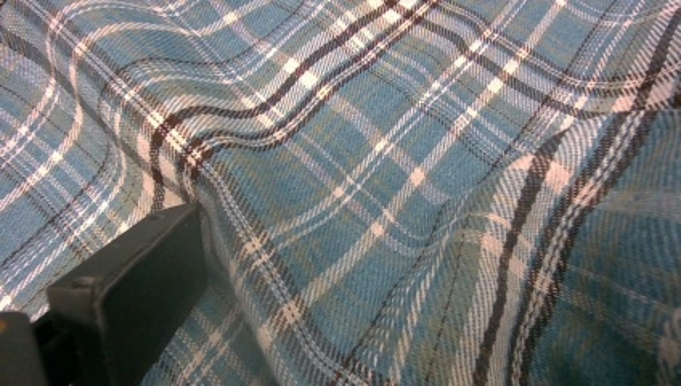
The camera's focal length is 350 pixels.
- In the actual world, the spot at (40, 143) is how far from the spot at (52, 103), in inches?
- I get 0.6 inches.
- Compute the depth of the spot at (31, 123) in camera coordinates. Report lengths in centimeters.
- Looks like 12.0 centimeters.
